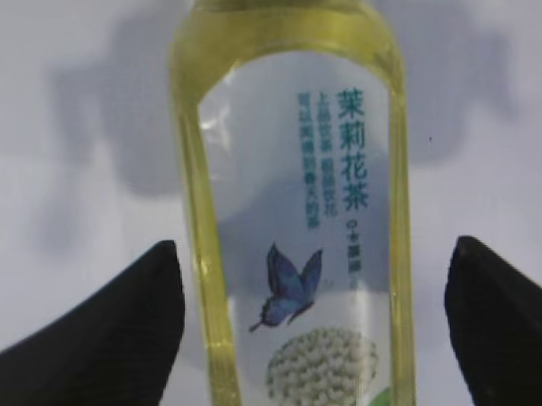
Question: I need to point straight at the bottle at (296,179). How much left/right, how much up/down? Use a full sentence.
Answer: Aligning the claw with the bottle at (296,179) in the end effector's frame takes 0.4 cm left and 2.2 cm up.

